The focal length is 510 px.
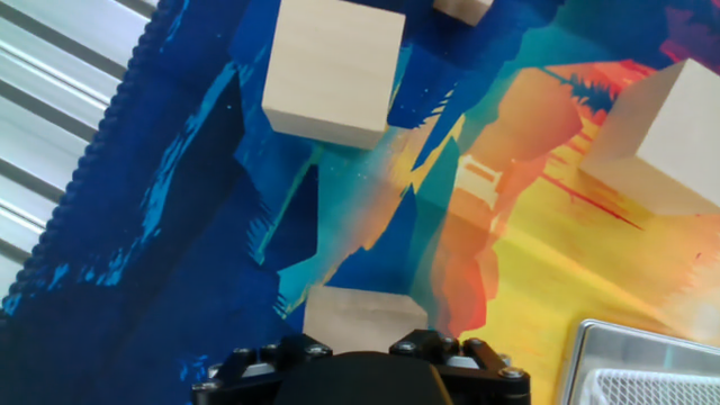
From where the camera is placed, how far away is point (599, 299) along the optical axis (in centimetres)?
31.6

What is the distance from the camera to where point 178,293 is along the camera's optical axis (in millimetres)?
298

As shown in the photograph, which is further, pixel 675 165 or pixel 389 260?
pixel 389 260

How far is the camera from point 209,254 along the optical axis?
0.300m

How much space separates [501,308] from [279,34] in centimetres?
20.2

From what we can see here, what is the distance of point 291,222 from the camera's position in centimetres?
30.4

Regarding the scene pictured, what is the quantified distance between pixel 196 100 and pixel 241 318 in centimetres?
13.2

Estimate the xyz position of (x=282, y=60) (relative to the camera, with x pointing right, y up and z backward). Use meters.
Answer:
(-0.039, 0.072, -0.246)

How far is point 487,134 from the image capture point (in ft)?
1.028

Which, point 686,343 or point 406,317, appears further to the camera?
point 686,343

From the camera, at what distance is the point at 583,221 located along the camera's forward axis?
1.037ft

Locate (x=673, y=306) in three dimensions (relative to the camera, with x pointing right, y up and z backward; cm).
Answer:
(19.3, -6.1, -31.9)

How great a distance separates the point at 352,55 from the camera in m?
0.248

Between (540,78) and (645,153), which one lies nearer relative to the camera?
(645,153)

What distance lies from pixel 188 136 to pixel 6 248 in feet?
0.397

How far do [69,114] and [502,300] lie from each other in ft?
0.916

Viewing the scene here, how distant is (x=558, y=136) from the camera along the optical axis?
31.6 centimetres

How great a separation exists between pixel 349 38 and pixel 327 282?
14.0 cm

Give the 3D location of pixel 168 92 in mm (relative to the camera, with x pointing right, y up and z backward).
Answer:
(-115, 69, -300)

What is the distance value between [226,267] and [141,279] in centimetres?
4.9

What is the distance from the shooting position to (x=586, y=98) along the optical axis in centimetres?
31.8
